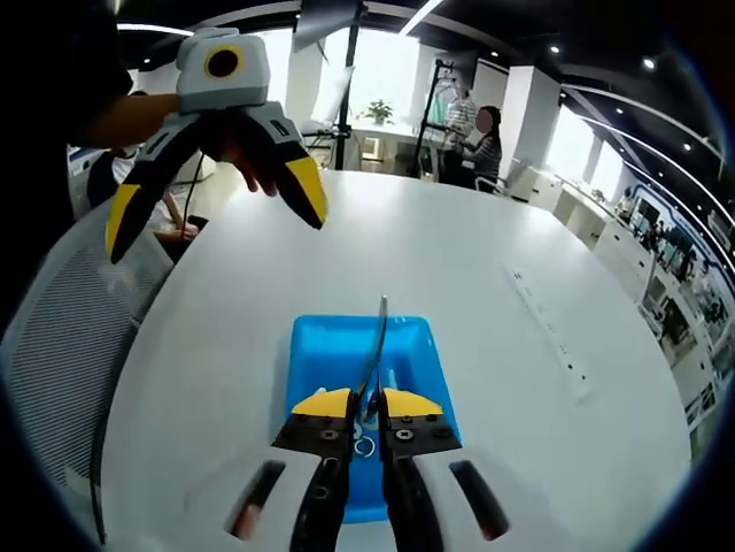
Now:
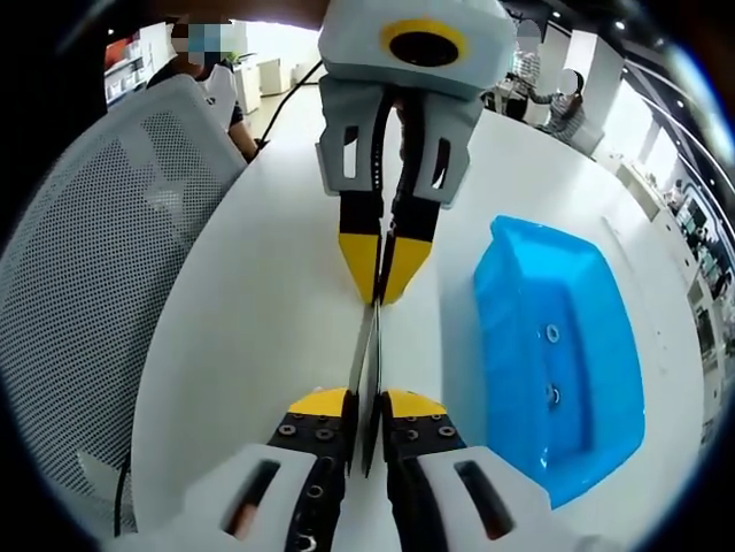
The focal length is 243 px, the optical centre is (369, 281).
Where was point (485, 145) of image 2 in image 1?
[371, 223]
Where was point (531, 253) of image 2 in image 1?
[344, 337]
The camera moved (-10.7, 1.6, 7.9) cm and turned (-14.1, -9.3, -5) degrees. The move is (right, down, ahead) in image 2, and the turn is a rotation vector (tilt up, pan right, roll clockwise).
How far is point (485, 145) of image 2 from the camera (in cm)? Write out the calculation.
In image 1: (371, 223)
Lens distortion: too large to triangulate
Depth ≈ 33.0 cm
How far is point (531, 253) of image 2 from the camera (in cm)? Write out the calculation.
In image 1: (344, 337)
Lens distortion: too large to triangulate
Depth ≈ 14.9 cm
